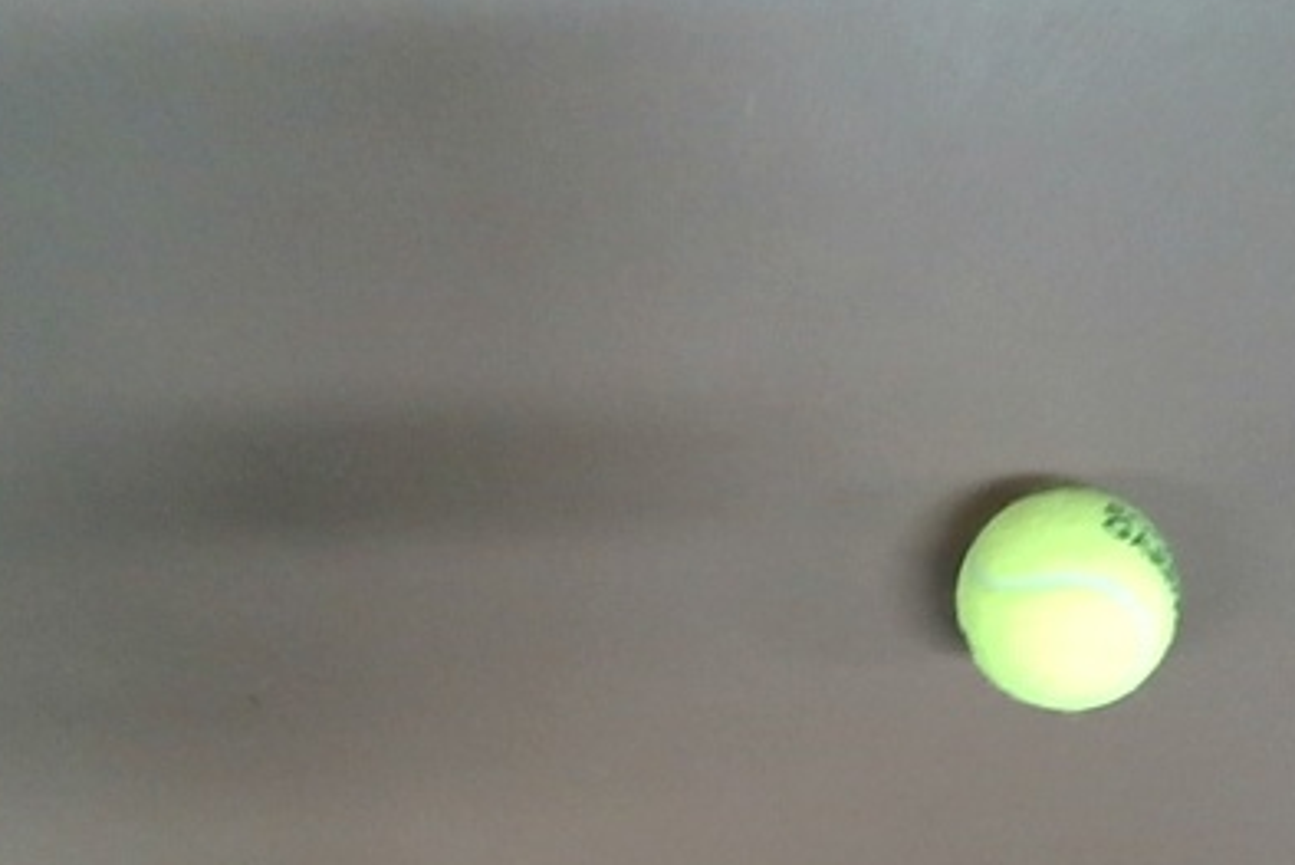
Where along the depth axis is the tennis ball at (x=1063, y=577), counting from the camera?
36.9 centimeters
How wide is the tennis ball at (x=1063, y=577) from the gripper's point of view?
6.4 centimeters
